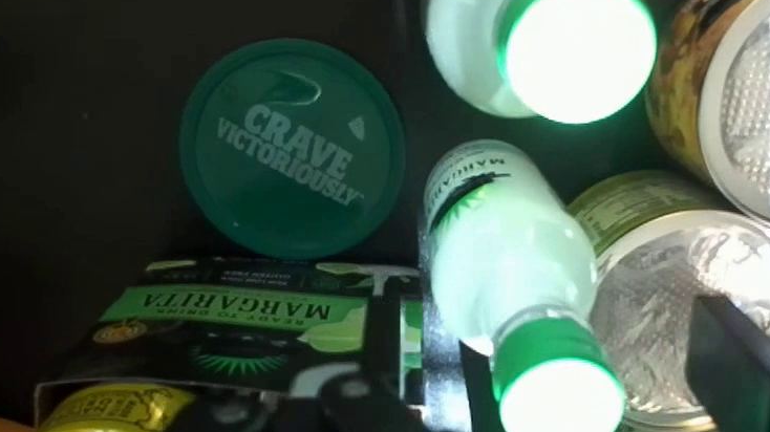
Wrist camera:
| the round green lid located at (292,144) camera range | 11.8 inches |
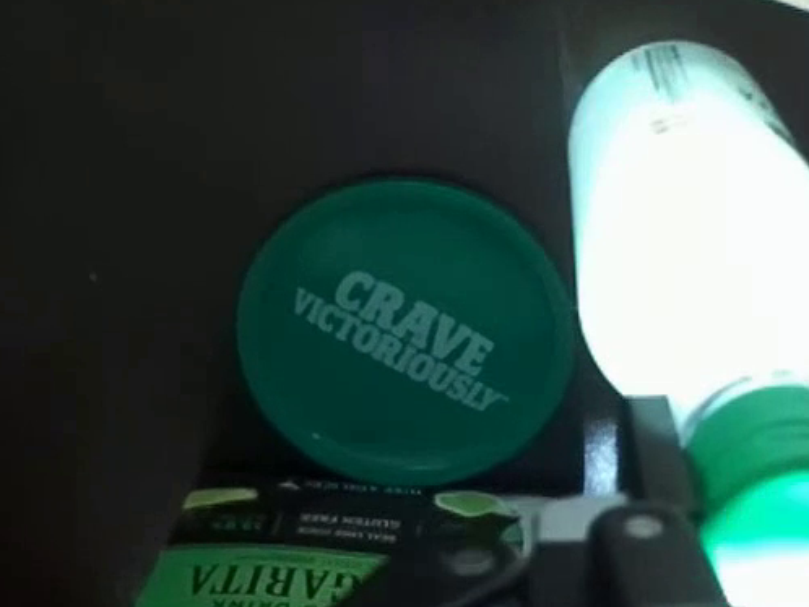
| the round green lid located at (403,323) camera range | 12.2 inches |
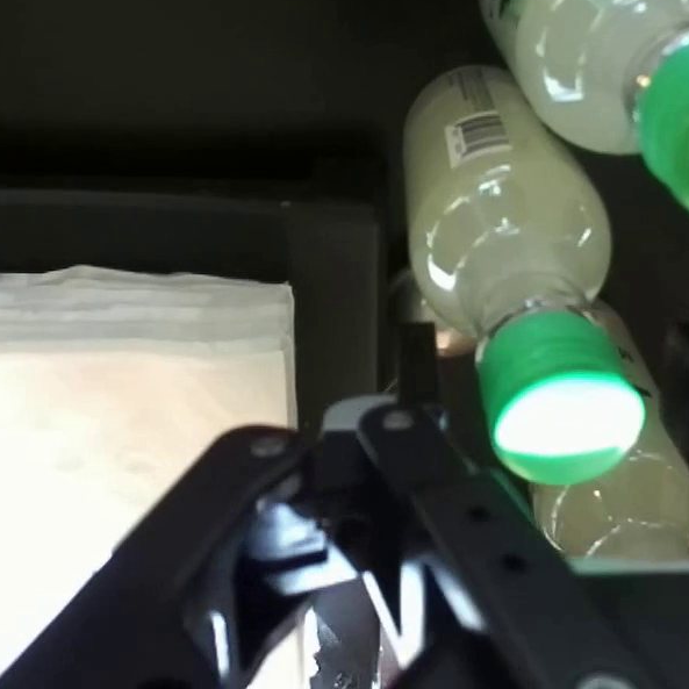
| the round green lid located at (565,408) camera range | 5.4 inches |
